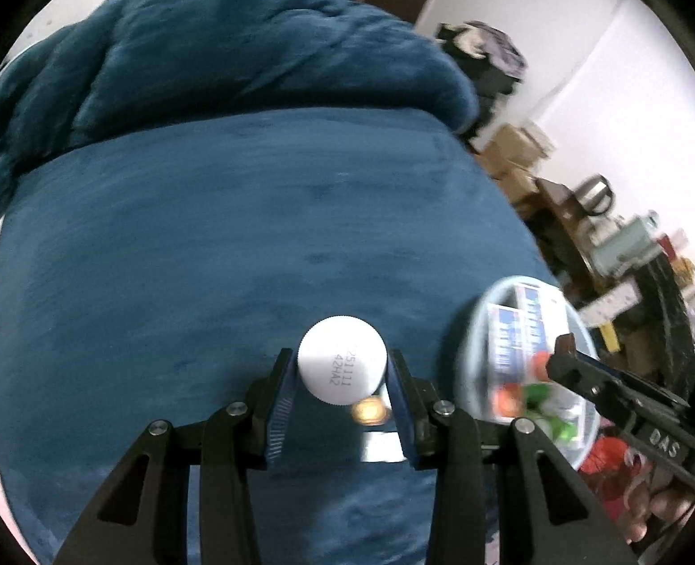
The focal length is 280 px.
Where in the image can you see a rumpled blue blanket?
(220, 57)

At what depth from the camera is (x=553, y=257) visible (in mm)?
1092

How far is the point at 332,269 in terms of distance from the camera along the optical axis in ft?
1.01

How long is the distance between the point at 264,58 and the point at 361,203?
311mm

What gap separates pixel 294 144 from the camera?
0.40m

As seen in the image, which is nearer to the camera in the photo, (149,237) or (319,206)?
(149,237)

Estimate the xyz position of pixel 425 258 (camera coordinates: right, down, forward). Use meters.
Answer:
(0.103, -0.032, 0.354)

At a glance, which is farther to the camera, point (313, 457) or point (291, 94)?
point (291, 94)

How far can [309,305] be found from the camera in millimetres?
281

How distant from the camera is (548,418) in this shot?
0.18 meters

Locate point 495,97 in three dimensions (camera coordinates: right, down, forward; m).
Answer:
(0.782, -0.981, 1.057)

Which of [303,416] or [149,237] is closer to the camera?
[303,416]

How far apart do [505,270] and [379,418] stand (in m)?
0.31

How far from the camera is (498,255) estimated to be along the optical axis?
0.40 m

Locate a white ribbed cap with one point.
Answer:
[342,366]

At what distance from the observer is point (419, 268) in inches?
13.48

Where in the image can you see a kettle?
(596, 196)

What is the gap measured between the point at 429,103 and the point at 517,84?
122.2 cm

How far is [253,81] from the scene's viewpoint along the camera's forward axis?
1.170ft

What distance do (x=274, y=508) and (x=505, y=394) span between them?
0.758ft
